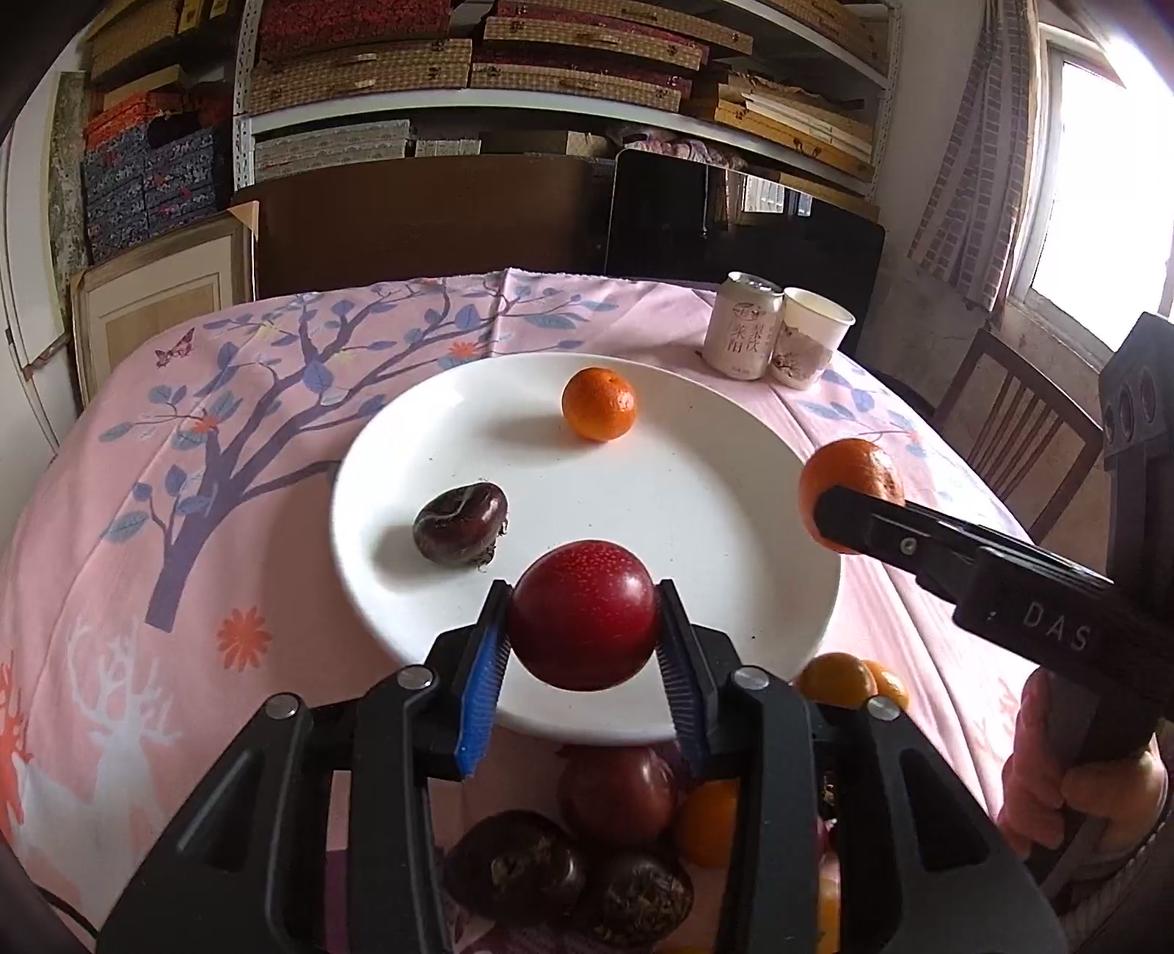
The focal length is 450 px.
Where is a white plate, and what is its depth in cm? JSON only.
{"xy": [734, 514], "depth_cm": 25.2}
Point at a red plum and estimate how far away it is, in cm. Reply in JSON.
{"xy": [582, 624], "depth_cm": 9.8}
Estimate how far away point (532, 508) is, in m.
0.236
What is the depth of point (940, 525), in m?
0.101
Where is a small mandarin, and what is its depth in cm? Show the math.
Location: (596, 403)
Edge pixels: (571, 377), (626, 432)
Apparent size = √((626 − 571)² + (432 − 377)²) = 78 px
True size ≈ 4.8 cm
Distance from the camera = focal length × true size / apparent size = 450 × 4.8 / 78 = 27.7 cm
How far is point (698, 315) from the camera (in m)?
0.495
